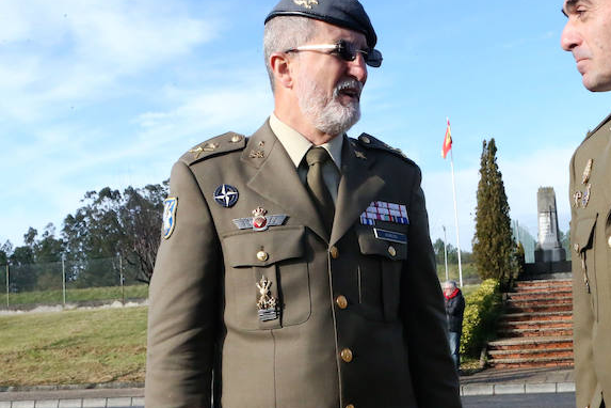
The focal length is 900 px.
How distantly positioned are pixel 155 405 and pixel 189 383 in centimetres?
12

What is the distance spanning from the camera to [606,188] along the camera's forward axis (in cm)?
235

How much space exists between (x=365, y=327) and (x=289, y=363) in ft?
0.83

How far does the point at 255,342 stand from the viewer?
266 cm

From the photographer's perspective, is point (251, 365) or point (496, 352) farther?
point (496, 352)

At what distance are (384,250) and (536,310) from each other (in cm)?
1902

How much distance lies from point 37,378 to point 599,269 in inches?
848

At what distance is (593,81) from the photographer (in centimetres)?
236

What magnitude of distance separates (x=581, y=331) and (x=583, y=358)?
75 mm

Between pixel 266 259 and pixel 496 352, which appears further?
pixel 496 352

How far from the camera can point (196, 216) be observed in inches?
108

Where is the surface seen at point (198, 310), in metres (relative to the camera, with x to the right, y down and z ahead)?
(-0.31, 0.31, 2.66)

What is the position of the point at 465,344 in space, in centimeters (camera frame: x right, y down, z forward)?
(342, 300, 1911)

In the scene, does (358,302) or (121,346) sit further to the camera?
(121,346)

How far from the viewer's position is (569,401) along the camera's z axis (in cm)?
1222

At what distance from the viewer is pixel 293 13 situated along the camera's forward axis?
9.46 ft

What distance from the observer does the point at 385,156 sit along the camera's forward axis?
306 cm

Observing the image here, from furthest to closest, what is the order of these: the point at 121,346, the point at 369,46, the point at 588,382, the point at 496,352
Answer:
1. the point at 121,346
2. the point at 496,352
3. the point at 369,46
4. the point at 588,382

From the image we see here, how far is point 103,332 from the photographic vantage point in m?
27.3

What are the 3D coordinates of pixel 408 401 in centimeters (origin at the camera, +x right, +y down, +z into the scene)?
(32, 61, 275)

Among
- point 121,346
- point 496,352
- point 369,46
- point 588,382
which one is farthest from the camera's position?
point 121,346

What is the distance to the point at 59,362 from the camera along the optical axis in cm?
2386

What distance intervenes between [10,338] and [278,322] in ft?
90.4
